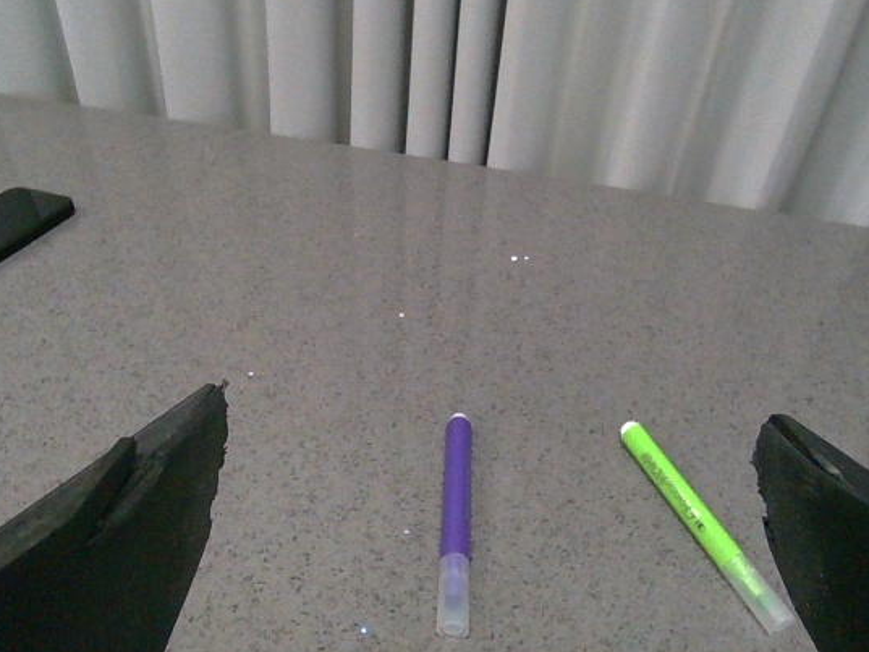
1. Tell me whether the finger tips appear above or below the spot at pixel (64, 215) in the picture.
below
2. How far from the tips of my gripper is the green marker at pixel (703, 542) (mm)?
300
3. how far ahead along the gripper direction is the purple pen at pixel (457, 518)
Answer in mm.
151
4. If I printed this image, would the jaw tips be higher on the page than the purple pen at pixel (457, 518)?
yes
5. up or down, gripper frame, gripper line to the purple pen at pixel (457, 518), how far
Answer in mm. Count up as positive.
-209
